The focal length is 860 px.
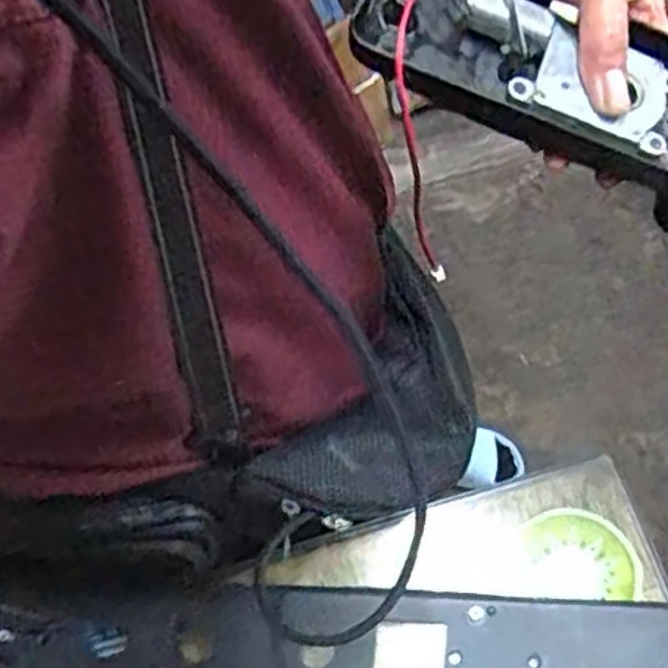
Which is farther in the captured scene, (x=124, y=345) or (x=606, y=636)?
(x=606, y=636)

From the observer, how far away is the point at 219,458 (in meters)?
0.46

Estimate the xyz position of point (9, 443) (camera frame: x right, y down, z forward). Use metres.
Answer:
(-0.129, 0.047, 0.368)

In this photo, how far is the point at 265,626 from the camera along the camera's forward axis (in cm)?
48.2

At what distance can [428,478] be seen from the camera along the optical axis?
520 millimetres

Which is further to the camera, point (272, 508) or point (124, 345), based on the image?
point (272, 508)

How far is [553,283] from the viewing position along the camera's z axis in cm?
160.6

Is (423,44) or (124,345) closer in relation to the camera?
(124,345)

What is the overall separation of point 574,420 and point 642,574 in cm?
100.7

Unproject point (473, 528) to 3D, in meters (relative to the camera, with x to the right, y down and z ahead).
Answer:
(0.085, 0.120, 0.513)

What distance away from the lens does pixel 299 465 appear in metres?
0.48

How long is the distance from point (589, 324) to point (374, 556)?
1.07 metres

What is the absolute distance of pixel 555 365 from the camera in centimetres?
151.9

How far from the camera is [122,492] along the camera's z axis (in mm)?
446

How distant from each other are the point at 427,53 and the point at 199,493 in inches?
9.84

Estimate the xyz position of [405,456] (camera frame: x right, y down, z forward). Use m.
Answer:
(0.044, 0.076, 0.518)

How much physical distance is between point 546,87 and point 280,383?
0.19 metres

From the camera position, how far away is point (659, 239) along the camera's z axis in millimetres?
1578

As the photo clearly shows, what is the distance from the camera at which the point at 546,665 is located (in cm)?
44.9

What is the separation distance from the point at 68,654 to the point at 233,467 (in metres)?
0.15

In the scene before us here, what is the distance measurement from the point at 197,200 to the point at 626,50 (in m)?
0.22
